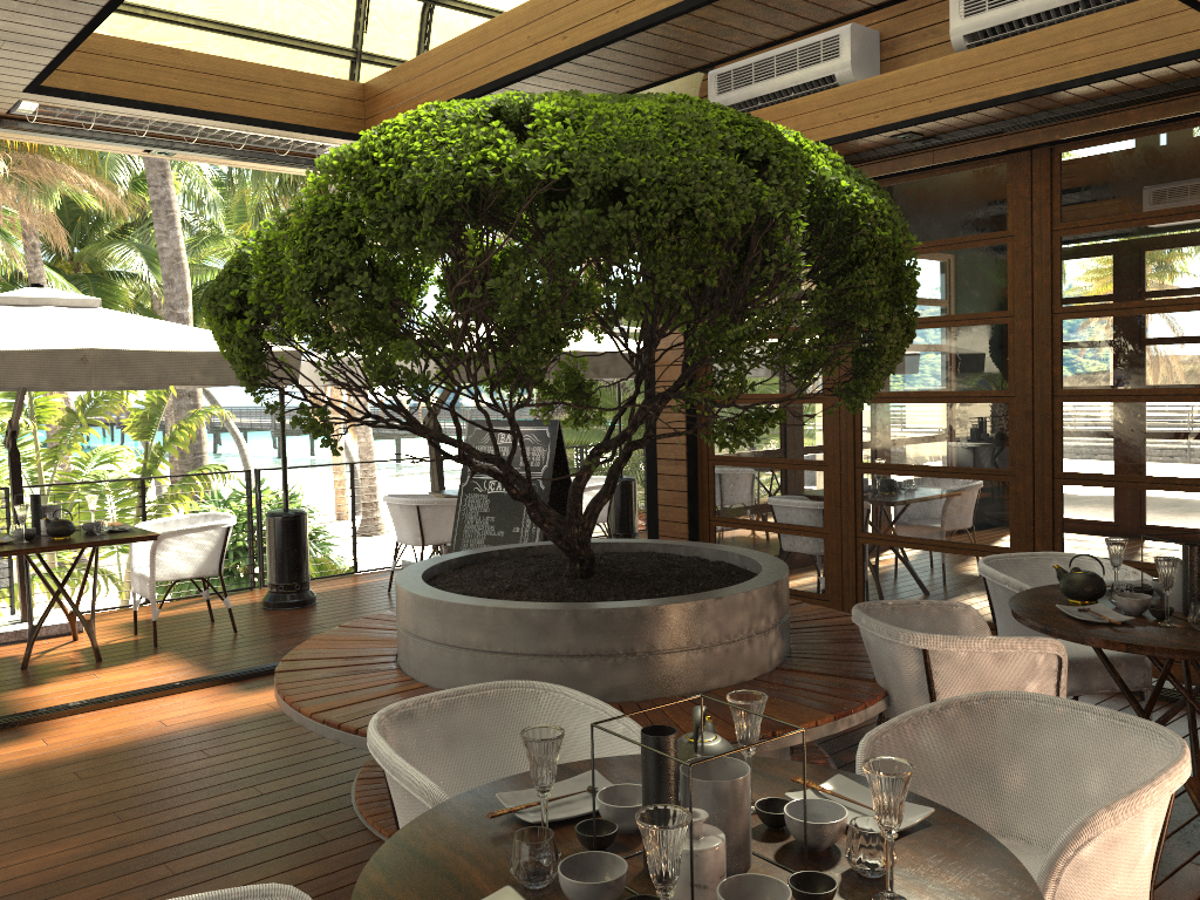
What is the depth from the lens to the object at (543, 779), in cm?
189.1
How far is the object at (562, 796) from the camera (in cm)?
210.8
